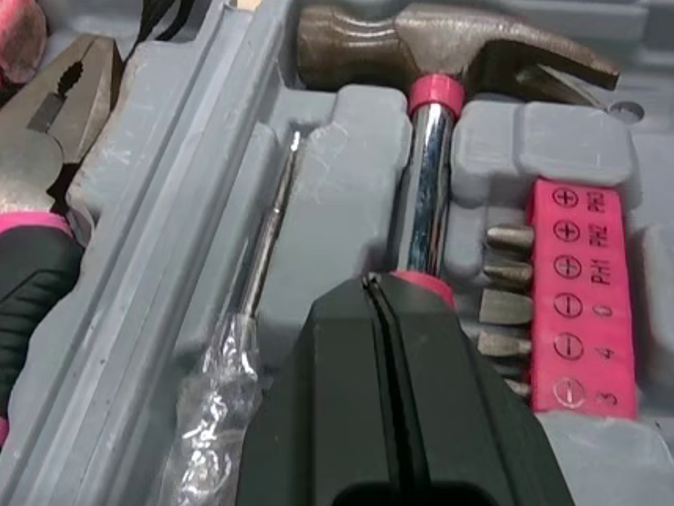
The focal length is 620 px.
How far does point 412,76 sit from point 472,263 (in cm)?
5.1

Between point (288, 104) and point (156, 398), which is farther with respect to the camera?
point (288, 104)

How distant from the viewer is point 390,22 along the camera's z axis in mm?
148

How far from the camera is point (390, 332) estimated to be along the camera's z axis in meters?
0.08

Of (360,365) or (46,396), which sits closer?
(360,365)

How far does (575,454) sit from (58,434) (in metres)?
0.08

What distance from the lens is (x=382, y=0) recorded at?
152 millimetres

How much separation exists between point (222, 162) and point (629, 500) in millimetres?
91

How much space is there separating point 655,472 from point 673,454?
0.02 meters

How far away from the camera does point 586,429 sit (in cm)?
9.3

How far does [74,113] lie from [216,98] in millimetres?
32

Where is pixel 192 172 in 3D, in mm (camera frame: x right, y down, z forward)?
(-30, -17, 125)

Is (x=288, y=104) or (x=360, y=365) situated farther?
(x=288, y=104)

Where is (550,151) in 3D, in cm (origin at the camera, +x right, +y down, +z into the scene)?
(4.3, -2.0, 12.4)

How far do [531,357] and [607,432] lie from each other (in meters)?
0.02

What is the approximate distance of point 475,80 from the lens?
0.462 ft

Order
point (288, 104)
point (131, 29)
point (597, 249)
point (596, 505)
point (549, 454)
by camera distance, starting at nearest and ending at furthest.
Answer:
1. point (549, 454)
2. point (596, 505)
3. point (597, 249)
4. point (288, 104)
5. point (131, 29)

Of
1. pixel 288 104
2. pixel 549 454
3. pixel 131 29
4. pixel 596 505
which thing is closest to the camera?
pixel 549 454

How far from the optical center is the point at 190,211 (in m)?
0.12

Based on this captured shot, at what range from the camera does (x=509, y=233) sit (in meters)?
0.12

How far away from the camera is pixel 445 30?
143 millimetres

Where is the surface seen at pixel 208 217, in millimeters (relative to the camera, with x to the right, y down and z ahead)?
(-25, -7, 118)

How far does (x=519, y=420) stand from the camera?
68mm
